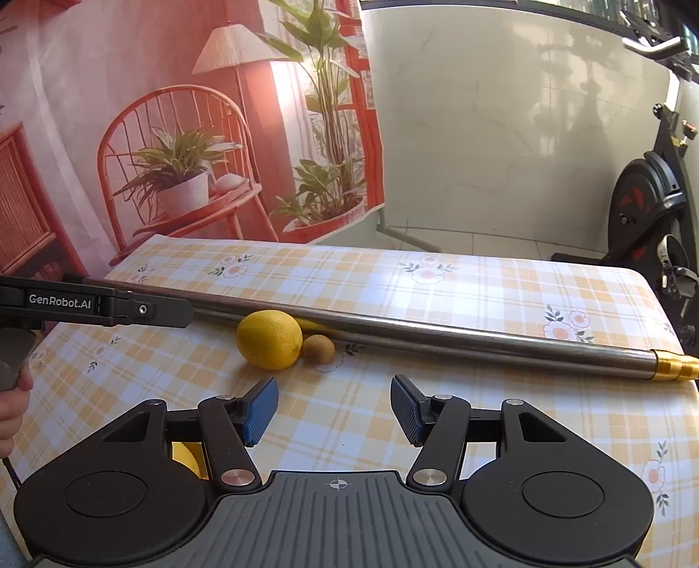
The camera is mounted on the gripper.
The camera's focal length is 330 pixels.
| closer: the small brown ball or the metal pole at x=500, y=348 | The metal pole. |
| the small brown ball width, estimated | 29 millimetres. |
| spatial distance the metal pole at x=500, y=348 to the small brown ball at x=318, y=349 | 160 millimetres. |
